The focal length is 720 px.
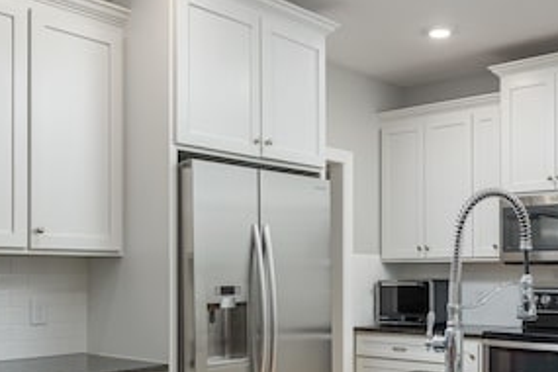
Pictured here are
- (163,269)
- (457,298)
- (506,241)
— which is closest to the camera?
(457,298)

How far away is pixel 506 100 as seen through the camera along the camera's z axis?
14.8 ft

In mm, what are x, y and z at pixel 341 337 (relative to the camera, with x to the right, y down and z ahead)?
(429, 1036, 4824)

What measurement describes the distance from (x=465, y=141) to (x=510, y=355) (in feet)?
4.99

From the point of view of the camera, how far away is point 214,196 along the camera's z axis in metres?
3.16

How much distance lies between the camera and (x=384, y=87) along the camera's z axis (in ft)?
17.8

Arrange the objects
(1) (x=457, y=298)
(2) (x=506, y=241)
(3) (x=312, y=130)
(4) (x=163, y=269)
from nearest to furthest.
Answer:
1. (1) (x=457, y=298)
2. (4) (x=163, y=269)
3. (3) (x=312, y=130)
4. (2) (x=506, y=241)

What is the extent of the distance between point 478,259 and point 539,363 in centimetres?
98

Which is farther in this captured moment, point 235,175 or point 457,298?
point 235,175

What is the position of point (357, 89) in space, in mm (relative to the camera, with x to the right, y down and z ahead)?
(563, -675, 5168)

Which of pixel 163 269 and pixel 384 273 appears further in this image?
pixel 384 273

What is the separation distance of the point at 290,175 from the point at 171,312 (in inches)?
36.0

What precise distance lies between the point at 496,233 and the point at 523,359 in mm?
976

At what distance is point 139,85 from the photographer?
10.9ft

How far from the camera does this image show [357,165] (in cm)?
508

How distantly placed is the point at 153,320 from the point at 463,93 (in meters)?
3.06

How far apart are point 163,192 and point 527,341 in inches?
85.9

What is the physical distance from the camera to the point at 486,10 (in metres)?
3.99

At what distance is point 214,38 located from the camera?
11.0ft

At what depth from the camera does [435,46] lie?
461 centimetres

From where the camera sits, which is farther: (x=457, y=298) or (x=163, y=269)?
(x=163, y=269)

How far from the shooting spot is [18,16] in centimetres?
308

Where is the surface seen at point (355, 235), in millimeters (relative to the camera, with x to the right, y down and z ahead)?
(538, 351, 5003)
